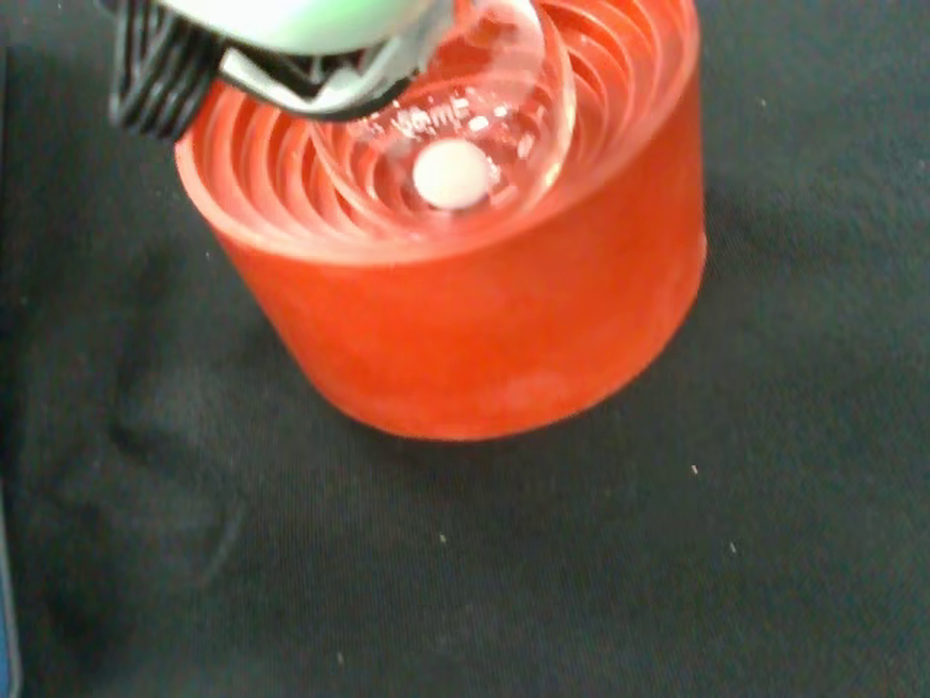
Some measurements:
- the stand z distance from camera: 14.1 cm.
- depth at the small white pellet: 15.0 cm.
- width (the small white pellet): 1.3 cm.
- dist the stand near (478, 314) to the small white pellet near (454, 175): 2.6 cm.
